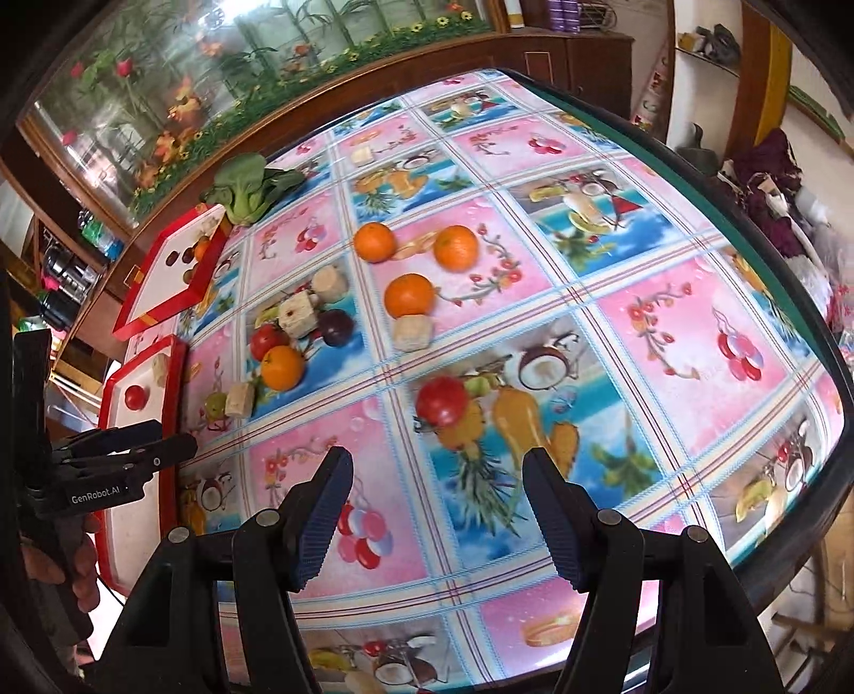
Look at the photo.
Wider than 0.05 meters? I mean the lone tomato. No.
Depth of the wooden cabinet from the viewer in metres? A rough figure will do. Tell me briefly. Approximately 0.91 meters.
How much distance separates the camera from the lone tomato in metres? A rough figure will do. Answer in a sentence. Its depth is about 0.18 meters.
